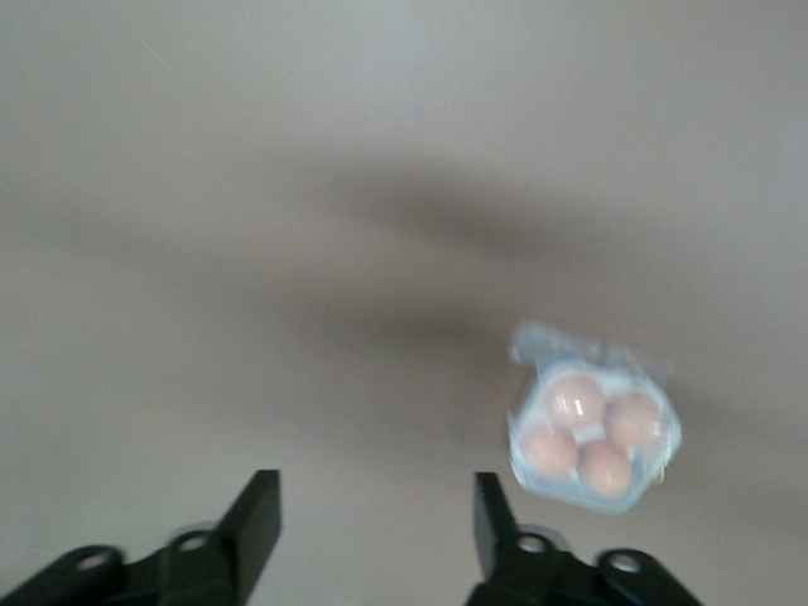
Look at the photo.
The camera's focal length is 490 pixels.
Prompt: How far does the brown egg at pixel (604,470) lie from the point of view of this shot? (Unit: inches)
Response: Around 14.2 inches

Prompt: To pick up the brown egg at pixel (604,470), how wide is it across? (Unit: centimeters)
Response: Around 3.7 centimeters

